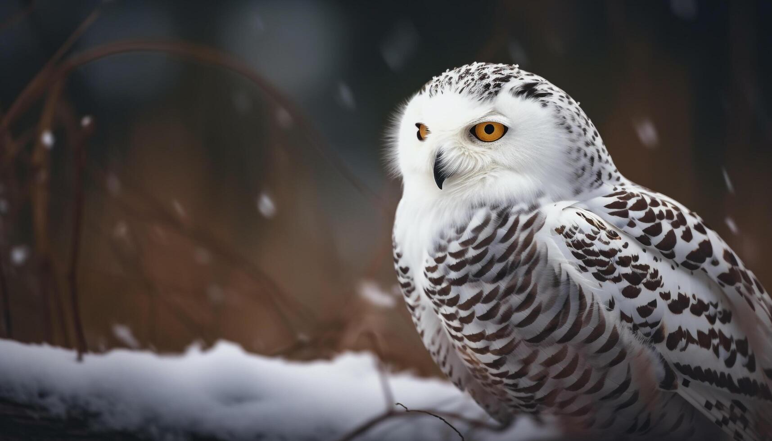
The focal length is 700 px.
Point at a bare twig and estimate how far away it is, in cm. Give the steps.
Location: (76, 239)
Edges: (79, 360), (88, 123)
Apparent size = √((88 - 79)² + (360 - 123)²) = 237 px
Real size ≈ 14.0 cm
Depth = focal length × real size / apparent size = 700 × 14.0 / 237 = 41.4 cm
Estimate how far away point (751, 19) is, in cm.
53.2
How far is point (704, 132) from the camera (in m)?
0.571
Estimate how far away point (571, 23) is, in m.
0.595
